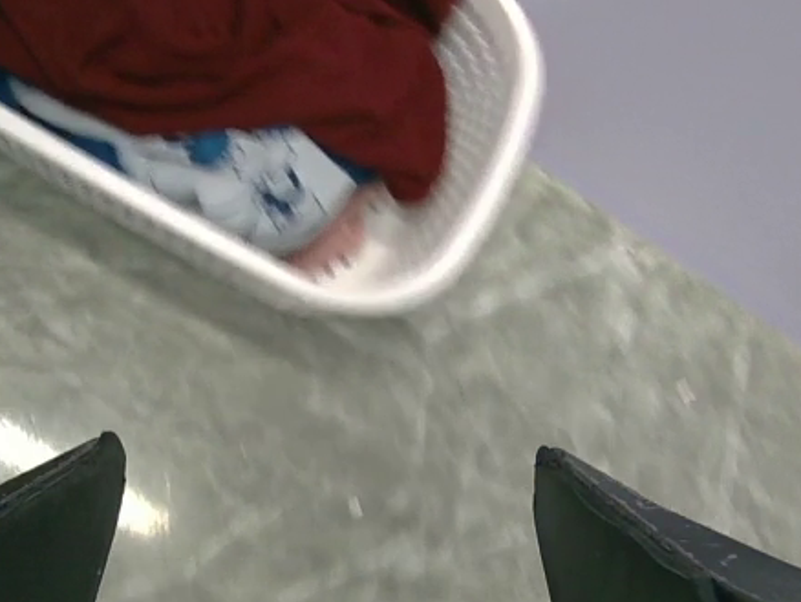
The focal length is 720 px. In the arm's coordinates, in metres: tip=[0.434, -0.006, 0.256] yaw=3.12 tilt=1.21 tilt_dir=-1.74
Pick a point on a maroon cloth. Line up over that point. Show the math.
Maroon cloth: pixel (167, 32)
Going straight down, the gripper lands at: (180, 540)
Offset right in the picture ≈ -0.037 m
Offset up in the picture ≈ 0.215 m
Picture right, in the arm's axes = (cos(yaw), sin(yaw)) = (cos(3.12), sin(3.12)) = (-1.000, 0.022)
Picture up, in the arm's axes = (-sin(yaw), cos(yaw)) = (-0.022, -1.000)
Move = offset right * picture right + offset up * picture up = -0.037 * (-1.000, 0.022) + 0.215 * (-0.022, -1.000) = (0.032, -0.216) m
Goal = tip + move = (0.434, -0.006) + (0.032, -0.216) = (0.466, -0.222) m
Length of the move = sqrt(0.032^2 + (-0.216)^2) = 0.218 m
Lined up before the move (within 0.02 m)? 0.218 >= 0.02, so no
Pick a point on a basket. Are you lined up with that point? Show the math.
Basket: pixel (403, 279)
Going straight down, the gripper lands at: (180, 540)
Offset right in the picture ≈ 0.083 m
Offset up in the picture ≈ 0.119 m
Picture right, in the arm's axes = (cos(yaw), sin(yaw)) = (cos(3.12), sin(3.12)) = (-1.000, 0.022)
Picture up, in the arm's axes = (-sin(yaw), cos(yaw)) = (-0.022, -1.000)
Move = offset right * picture right + offset up * picture up = 0.083 * (-1.000, 0.022) + 0.119 * (-0.022, -1.000) = (-0.086, -0.117) m
Goal = tip + move = (0.434, -0.006) + (-0.086, -0.117) = (0.348, -0.123) m
Length of the move = sqrt((-0.086)^2 + (-0.117)^2) = 0.145 m
Lined up (within 0.02 m)? 0.145 >= 0.02, so no
